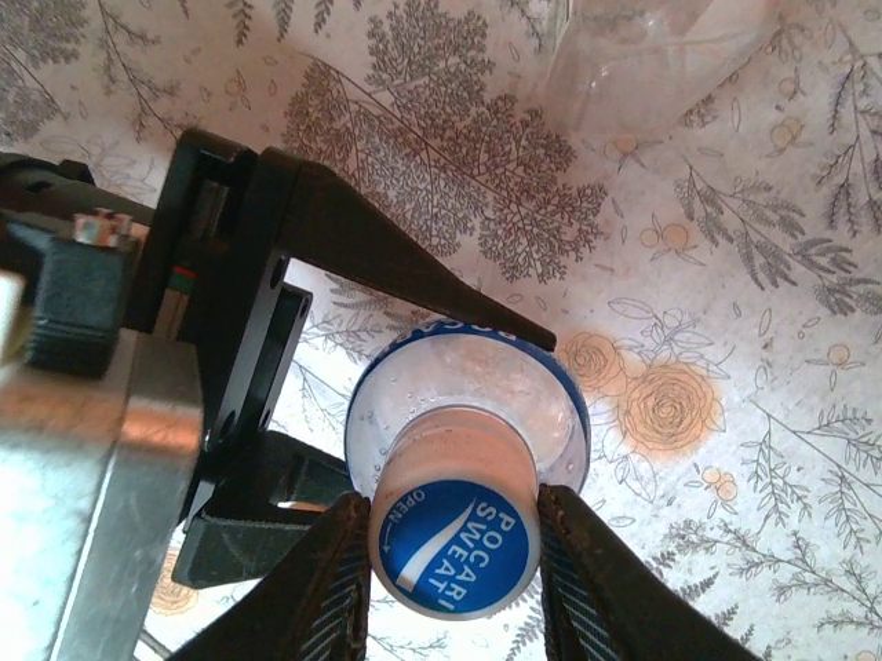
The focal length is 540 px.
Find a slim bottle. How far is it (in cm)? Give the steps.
Pixel: (648, 55)
Opposite edges: (551, 68), (735, 68)
Apparent span = 735 − 551 = 184 px
True span ≈ 7.8 cm
Depth = focal length × true span ÷ apparent span = 540 × 7.8 ÷ 184 = 22.9 cm
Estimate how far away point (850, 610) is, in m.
0.244
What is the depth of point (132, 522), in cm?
6.5
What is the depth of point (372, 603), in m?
0.268
